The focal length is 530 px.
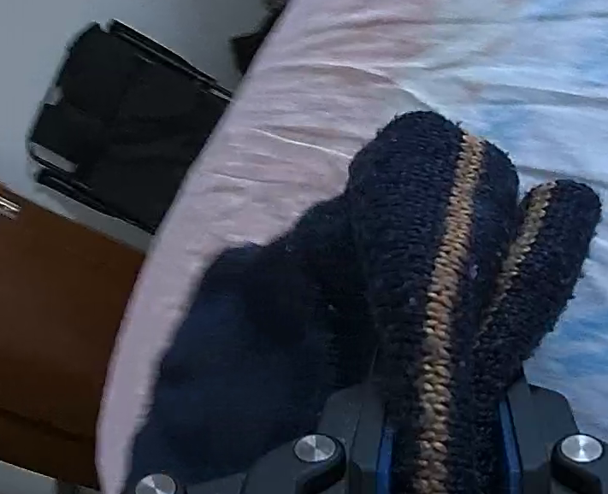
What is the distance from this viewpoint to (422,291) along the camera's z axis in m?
0.096

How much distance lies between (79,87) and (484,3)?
5.750 ft

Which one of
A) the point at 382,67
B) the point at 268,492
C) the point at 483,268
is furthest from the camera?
the point at 382,67

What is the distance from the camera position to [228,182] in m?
0.405

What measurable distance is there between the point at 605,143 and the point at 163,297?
0.377 meters

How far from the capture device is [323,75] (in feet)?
1.105

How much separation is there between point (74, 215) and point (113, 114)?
0.438 meters

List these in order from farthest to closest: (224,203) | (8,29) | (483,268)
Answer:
(8,29) → (224,203) → (483,268)

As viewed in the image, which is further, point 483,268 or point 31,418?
point 31,418

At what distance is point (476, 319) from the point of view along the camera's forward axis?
0.095 m

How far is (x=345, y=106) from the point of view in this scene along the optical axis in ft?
0.968

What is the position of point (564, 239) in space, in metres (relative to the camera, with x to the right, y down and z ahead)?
(0.053, -0.001, 0.097)

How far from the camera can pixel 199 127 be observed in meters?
1.803

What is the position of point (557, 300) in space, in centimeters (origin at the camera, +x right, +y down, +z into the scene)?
(5.0, 1.1, 9.5)

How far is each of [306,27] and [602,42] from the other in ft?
0.966

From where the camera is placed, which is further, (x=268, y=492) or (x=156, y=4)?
(x=156, y=4)

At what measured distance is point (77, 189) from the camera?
70.76 inches

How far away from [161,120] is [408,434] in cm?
182.3

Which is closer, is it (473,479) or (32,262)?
(473,479)

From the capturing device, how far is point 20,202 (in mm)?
1720

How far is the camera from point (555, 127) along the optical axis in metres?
0.161

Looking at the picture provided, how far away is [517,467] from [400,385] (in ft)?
0.084

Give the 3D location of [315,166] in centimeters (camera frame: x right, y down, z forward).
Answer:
(0.6, -4.5, 29.3)
